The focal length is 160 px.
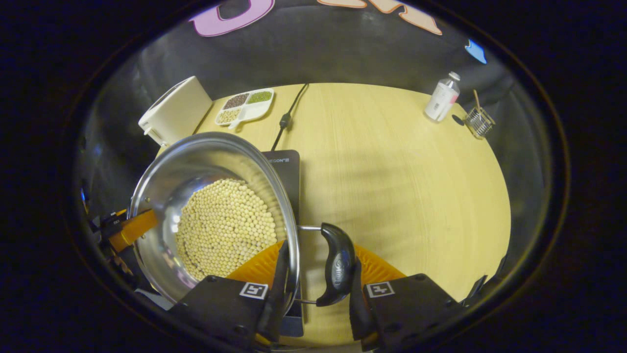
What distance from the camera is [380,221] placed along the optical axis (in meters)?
0.219

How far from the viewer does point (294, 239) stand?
0.109 meters

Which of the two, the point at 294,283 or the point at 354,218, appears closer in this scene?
the point at 294,283

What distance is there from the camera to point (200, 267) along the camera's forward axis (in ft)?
0.479

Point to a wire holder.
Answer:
(479, 121)

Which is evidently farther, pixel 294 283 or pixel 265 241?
pixel 265 241

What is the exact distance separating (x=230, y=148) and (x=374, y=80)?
0.482 meters

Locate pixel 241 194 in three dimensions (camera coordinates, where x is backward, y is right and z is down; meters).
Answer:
(-0.187, -0.095, 0.021)

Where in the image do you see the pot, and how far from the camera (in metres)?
[186, 162], 0.162 metres

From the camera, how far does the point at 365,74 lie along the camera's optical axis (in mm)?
357

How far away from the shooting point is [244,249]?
161mm

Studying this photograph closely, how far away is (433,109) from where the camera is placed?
0.276 meters

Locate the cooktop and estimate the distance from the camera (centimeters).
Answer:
(289, 171), 21.9 centimeters

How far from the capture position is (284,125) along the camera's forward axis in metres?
0.285

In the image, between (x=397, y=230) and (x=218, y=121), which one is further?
(x=218, y=121)

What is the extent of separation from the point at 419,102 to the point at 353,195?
420 millimetres

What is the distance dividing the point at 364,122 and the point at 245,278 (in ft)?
1.161

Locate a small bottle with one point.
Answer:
[442,98]

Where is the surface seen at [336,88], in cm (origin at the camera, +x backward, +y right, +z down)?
(-38.2, 6.3, -30.1)

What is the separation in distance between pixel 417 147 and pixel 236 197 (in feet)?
1.141

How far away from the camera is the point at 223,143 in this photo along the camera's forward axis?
143 mm
